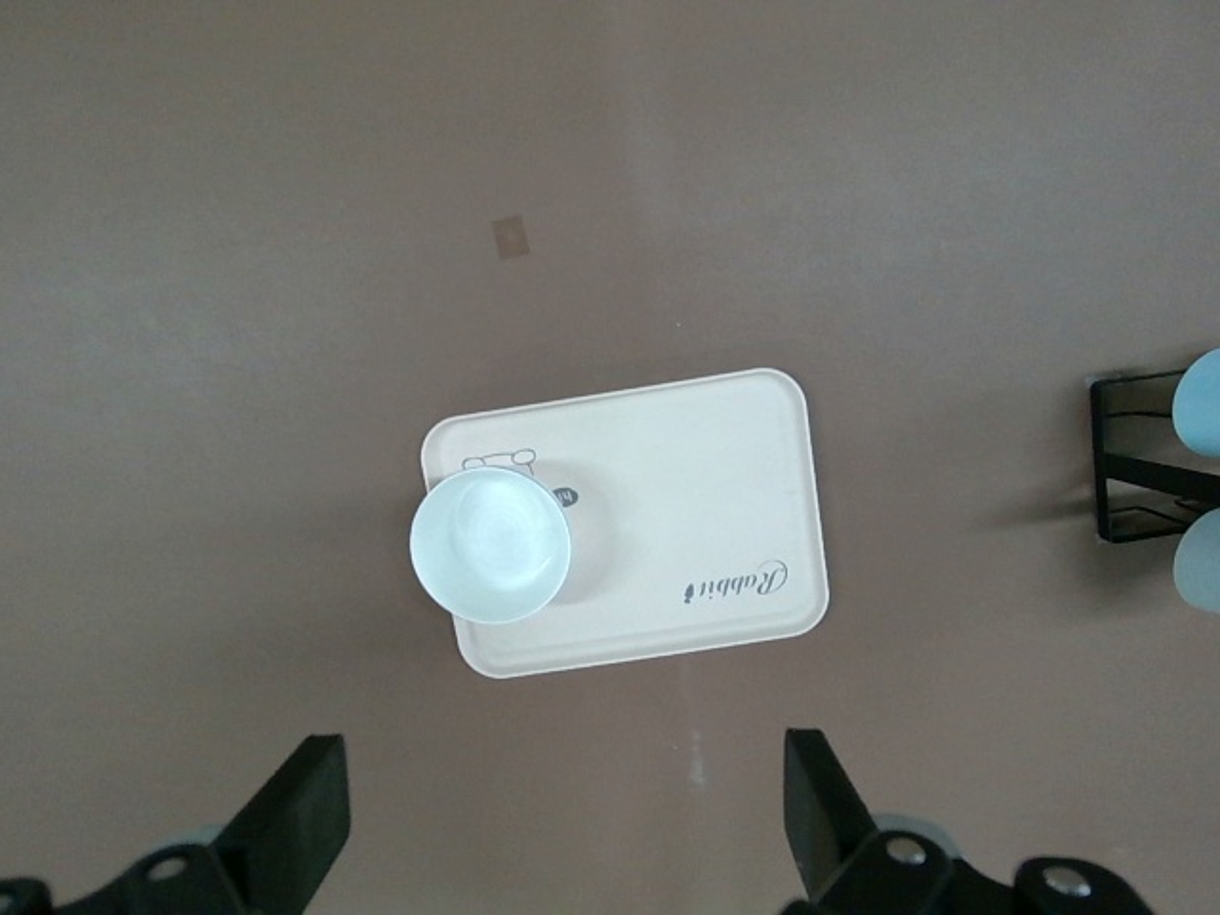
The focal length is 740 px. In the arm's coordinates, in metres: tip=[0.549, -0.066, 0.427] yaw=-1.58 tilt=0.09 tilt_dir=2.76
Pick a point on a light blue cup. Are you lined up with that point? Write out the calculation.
Light blue cup: pixel (488, 528)
Spot straight below the gripper: (620, 450)
Offset right in the image ≈ -0.105 m
Offset up in the image ≈ -0.058 m
Image right, in the arm's axes = (cos(yaw), sin(yaw)) = (cos(-1.58), sin(-1.58)) = (-0.009, -1.000)
Image up, in the arm's axes = (-sin(yaw), cos(yaw)) = (1.000, -0.009)
Move = offset right × image right + offset up × image up = -0.105 × (-0.009, -1.000) + (-0.058) × (1.000, -0.009) = (-0.057, 0.106) m
Target = tip + move = (0.549, -0.066) + (-0.057, 0.106) = (0.492, 0.040) m
Length of the move = √((-0.057)² + 0.106²) = 0.120 m
Lined up (within 0.02 m)? 0.120 ≥ 0.02, so no
